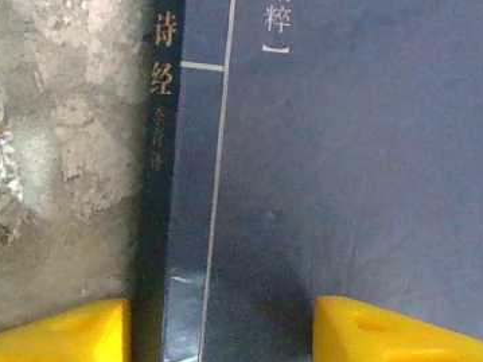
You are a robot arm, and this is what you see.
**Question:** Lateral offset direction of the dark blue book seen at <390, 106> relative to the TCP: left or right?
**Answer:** Right.

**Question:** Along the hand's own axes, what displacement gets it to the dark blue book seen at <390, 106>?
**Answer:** Right 3.1 centimeters / up 3.3 centimeters / forward 2.2 centimeters.

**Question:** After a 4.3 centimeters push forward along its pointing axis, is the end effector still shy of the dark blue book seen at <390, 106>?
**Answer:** No.

